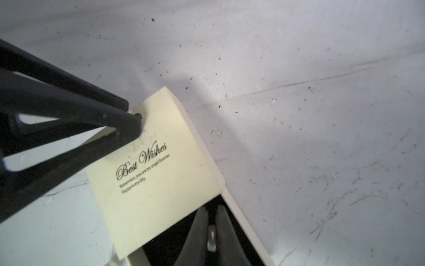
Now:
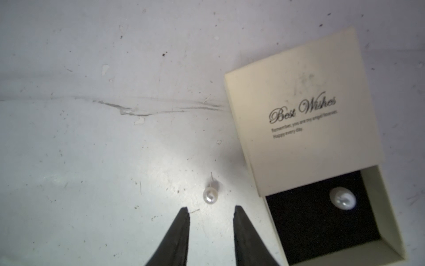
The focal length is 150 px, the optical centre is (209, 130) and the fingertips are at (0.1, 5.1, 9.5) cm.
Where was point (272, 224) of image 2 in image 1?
out of view
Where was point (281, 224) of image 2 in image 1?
out of view
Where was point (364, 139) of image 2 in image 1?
[198, 174]
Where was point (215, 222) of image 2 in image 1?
out of view
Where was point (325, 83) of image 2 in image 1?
[155, 133]
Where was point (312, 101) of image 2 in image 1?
[148, 151]
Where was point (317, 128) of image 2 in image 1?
[157, 174]
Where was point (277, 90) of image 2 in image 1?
[119, 150]
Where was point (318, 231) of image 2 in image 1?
out of view
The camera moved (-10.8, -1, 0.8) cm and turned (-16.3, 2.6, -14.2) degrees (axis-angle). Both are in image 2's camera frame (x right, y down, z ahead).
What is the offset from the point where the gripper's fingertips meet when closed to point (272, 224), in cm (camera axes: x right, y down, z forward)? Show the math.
Match in image 1: out of view, so can't triangulate
Depth ≈ 10.4 cm
Right of the camera ≈ 4.4 cm
Down from the camera ≈ 6.1 cm
Offset = (right, down, depth) − fingertips = (4.4, 6.1, 10.4) − (0.1, 5.1, 9.5) = (4.3, 1.0, 0.9) cm
Between the fingers? maybe
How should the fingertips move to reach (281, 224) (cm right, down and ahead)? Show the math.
Match in image 1: out of view, so can't triangulate
Depth ≈ 11.5 cm
Right of the camera ≈ 5.5 cm
Down from the camera ≈ 6.7 cm
Offset = (right, down, depth) − fingertips = (5.5, 6.7, 11.5) − (0.1, 5.1, 9.5) = (5.4, 1.6, 2.0) cm
Between the fingers? no
